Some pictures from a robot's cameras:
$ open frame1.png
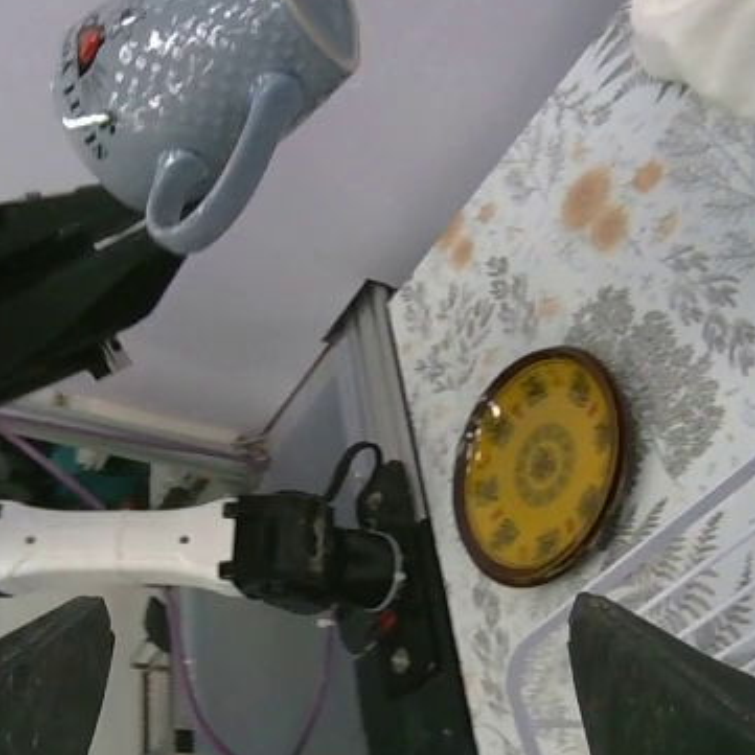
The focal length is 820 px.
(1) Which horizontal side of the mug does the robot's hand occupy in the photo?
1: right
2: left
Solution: 1
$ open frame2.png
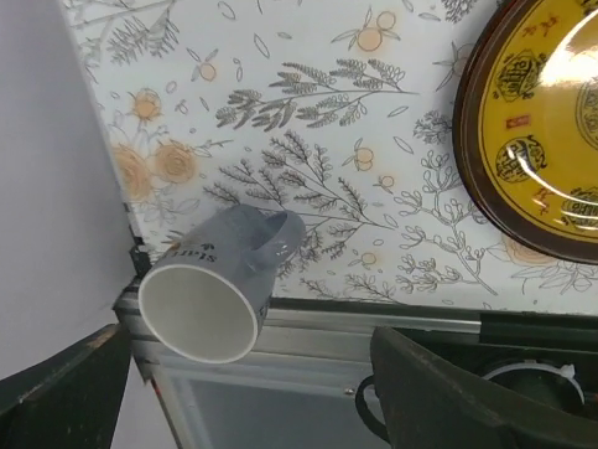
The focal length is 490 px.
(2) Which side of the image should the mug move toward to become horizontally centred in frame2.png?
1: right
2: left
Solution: 1
